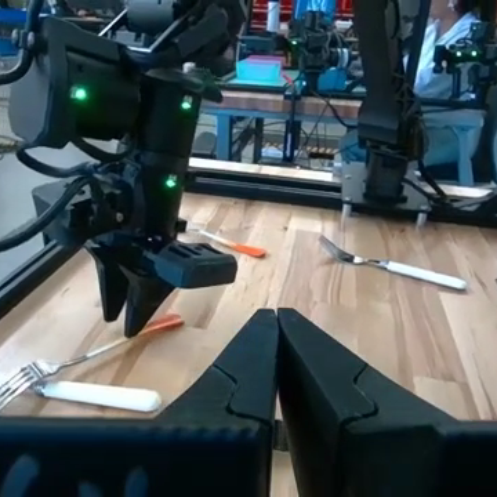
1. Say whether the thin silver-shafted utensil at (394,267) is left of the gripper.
No.
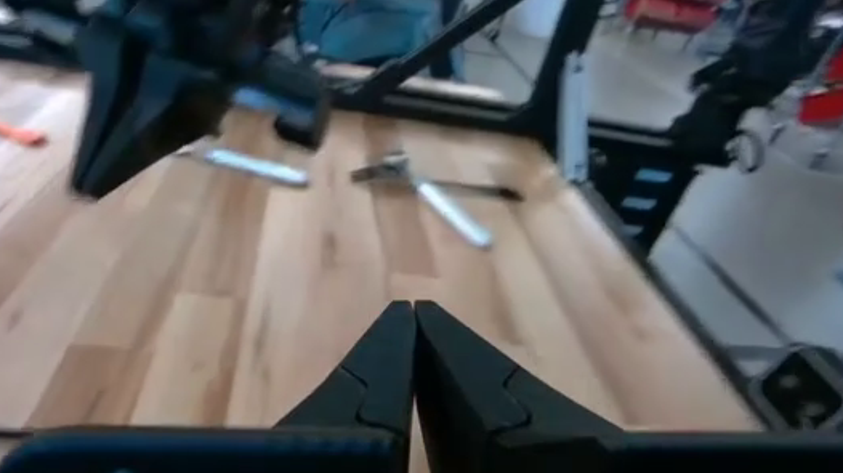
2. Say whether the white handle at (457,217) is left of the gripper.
No.
